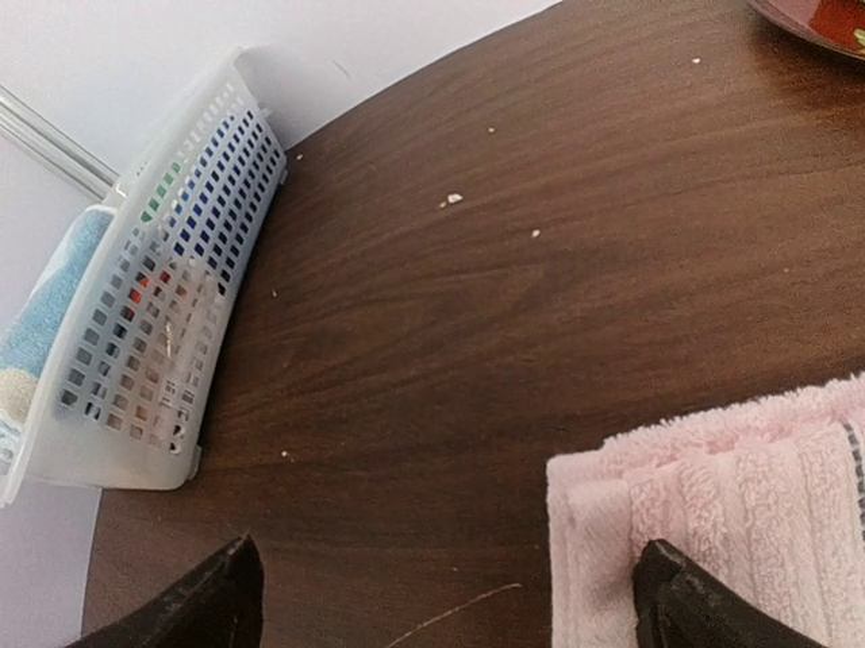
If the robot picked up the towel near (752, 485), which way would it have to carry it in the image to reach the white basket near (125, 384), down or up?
Up.
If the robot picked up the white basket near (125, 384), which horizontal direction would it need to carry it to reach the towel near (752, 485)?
Right.
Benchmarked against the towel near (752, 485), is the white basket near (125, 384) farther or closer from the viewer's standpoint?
Farther.
